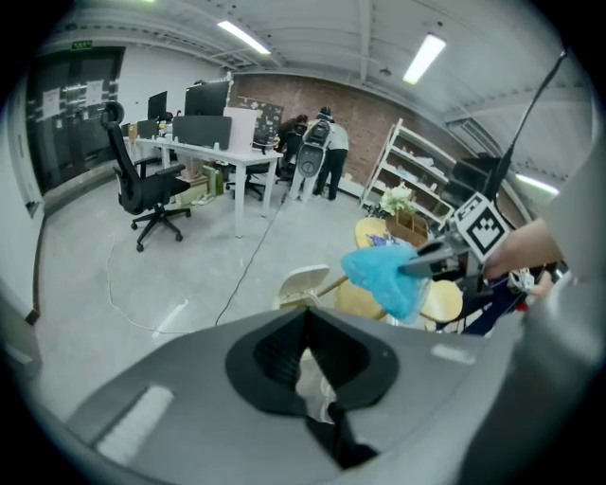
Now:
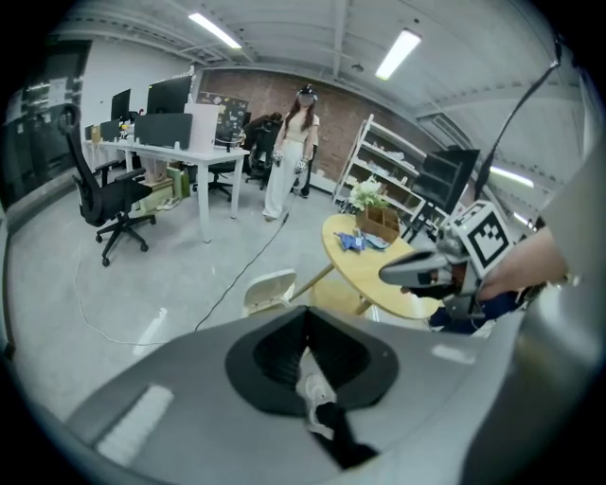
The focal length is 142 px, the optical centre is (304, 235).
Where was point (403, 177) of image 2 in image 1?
[433, 184]
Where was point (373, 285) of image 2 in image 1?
hidden
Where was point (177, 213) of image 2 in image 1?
[211, 208]
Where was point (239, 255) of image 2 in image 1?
[268, 251]
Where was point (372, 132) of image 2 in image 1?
[401, 136]
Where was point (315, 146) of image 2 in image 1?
[345, 150]
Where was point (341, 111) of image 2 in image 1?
[369, 115]
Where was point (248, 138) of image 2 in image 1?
[281, 142]
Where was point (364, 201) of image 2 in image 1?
[395, 206]
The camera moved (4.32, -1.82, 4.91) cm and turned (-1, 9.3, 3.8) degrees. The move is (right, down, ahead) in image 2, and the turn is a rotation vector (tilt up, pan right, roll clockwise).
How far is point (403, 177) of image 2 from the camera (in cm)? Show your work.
Match in image 1: (433, 184)
Lens distortion: too large to triangulate
Estimated depth ≈ 287.8 cm
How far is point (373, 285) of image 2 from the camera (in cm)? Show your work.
Match in image 1: hidden, so can't triangulate
Estimated depth ≈ 38.2 cm
